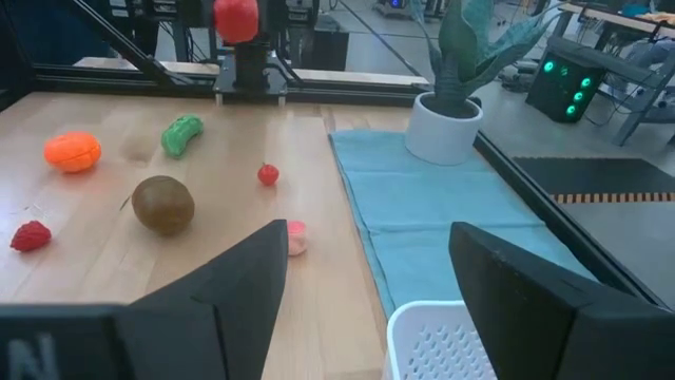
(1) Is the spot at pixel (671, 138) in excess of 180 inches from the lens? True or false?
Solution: false
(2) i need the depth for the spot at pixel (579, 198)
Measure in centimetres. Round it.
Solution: The depth is 196 centimetres.
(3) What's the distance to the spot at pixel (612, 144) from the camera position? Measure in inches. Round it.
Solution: 103 inches from the camera.
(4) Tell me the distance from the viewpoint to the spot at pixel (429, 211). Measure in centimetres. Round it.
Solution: About 41 centimetres.
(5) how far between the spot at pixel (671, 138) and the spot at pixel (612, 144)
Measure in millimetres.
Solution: approx 659 millimetres
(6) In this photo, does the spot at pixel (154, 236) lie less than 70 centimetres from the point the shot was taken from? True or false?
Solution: true
